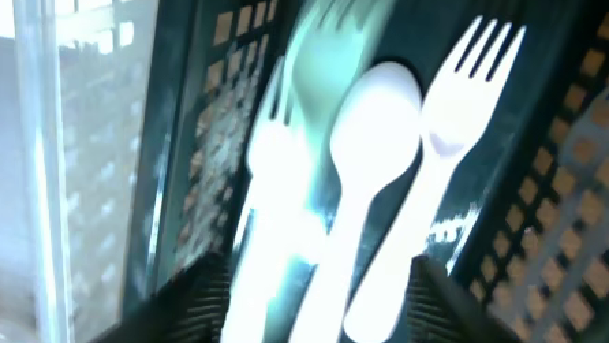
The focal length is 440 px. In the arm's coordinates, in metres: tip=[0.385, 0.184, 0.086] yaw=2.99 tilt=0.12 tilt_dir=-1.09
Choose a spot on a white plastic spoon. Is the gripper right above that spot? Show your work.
White plastic spoon: at (376, 133)
Where the gripper would land: (332, 145)
Gap right in the image ≈ 0.017 m
Gap up in the image ≈ 0.005 m
Image right, in the arm's axes = (cos(yaw), sin(yaw)) = (cos(2.99), sin(2.99)) = (-0.989, 0.151)
Image up, in the arm's axes = (-sin(yaw), cos(yaw)) = (-0.151, -0.989)
Move = gap right × image right + gap up × image up = 0.017 × (-0.989, 0.151) + 0.005 × (-0.151, -0.989) = (-0.018, -0.002) m
New position = tip + move = (0.385, 0.184) + (-0.018, -0.002) = (0.367, 0.182) m
Length of the move = √((-0.018)² + (-0.002)²) = 0.018 m
Lined up (within 0.02 m)? 0.018 < 0.02, so yes
